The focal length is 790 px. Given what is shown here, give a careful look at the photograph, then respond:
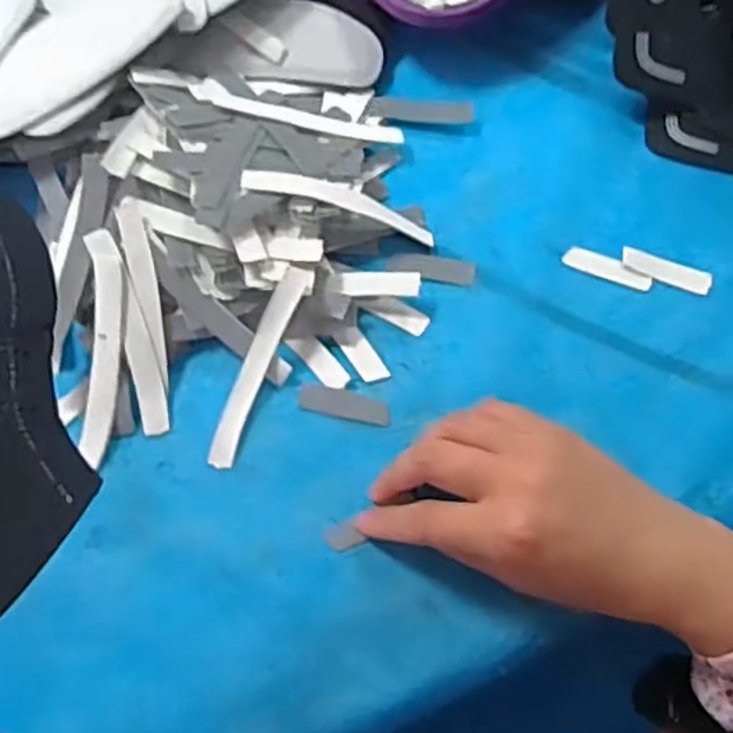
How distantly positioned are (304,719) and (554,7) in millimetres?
404

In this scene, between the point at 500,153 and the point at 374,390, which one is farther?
the point at 500,153

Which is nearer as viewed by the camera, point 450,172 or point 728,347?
point 728,347

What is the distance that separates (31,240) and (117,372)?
151mm

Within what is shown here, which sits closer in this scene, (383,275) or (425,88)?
(383,275)

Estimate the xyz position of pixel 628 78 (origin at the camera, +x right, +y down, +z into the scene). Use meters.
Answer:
(0.148, -0.163, 0.454)

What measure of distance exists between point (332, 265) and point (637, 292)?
0.16 m

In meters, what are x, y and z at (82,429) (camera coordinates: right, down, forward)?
(-0.143, 0.032, 0.401)

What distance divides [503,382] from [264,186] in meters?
0.16

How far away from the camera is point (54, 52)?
44.4cm

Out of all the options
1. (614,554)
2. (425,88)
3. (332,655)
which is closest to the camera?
(614,554)

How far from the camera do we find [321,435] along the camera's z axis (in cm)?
39.2

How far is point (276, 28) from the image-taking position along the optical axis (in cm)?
47.1

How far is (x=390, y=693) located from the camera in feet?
1.10

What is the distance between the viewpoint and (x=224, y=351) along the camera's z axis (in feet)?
1.36

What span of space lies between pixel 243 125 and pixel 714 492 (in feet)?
1.00

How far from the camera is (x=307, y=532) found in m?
0.37

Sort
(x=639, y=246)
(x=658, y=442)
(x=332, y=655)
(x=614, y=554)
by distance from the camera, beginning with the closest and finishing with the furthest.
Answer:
(x=614, y=554)
(x=332, y=655)
(x=658, y=442)
(x=639, y=246)

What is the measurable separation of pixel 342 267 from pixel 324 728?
9.05 inches

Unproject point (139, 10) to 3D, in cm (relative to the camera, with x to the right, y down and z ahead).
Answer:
(-12.4, -19.4, 44.5)

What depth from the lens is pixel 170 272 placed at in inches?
16.09

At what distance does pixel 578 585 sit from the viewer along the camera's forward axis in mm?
314

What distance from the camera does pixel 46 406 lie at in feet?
0.85
